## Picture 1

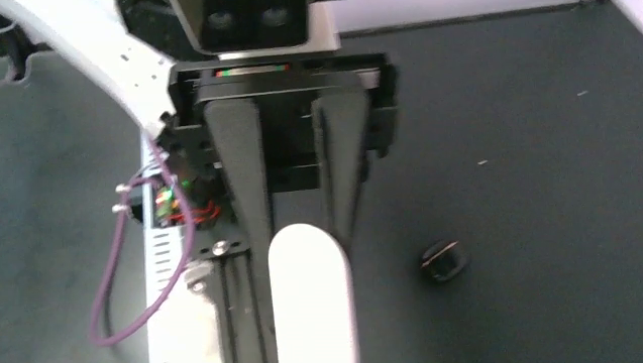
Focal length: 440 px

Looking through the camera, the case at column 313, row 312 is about 6.2 inches away.
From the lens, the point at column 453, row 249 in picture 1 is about 19.5 inches away.
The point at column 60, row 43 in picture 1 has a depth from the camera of 15.5 inches.
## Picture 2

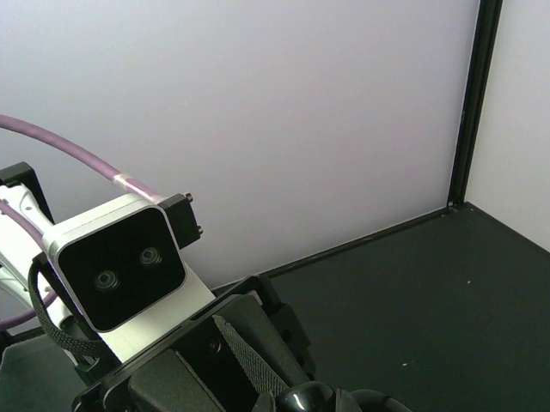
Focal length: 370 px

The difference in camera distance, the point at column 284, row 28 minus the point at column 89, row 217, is 17.6 inches.
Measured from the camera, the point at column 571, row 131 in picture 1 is 24.3 inches away.
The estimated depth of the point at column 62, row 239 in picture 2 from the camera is 5.4 inches.
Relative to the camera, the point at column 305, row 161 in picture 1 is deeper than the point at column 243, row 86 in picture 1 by 1.3 inches.
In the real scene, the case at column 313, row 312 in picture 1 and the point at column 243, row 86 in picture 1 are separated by 3.7 inches, point to point.
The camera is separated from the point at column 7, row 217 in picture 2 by 13.7 inches.
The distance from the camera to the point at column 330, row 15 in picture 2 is 24.1 inches.
